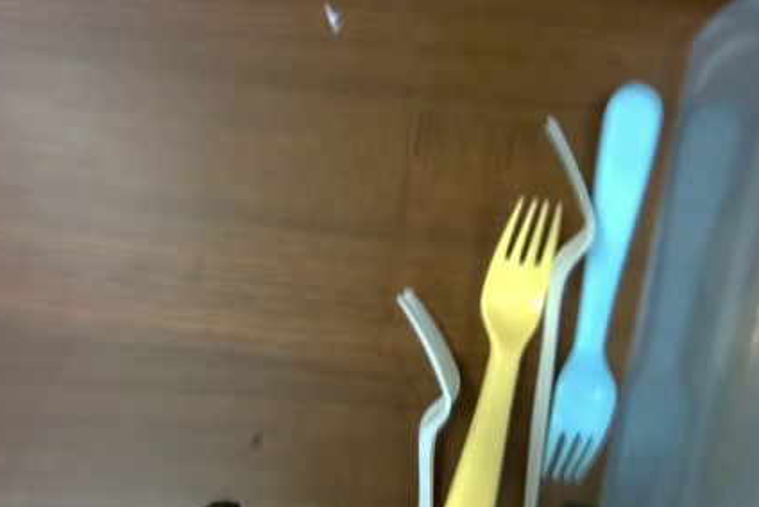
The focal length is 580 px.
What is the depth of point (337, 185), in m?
0.223
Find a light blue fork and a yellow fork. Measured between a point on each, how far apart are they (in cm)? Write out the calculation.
Light blue fork: pixel (634, 113), depth ≈ 21.8 cm
Yellow fork: pixel (516, 285), depth ≈ 22.6 cm
Offset in the image plane ≈ 7.7 cm
Depth offset = 22.6 − 21.8 = 0.8 cm
Total distance = √(offset in the image plane² + depth offset²) = √(7.7² + 0.8²) = 7.7 cm
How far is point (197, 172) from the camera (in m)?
0.219
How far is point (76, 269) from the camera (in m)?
0.221
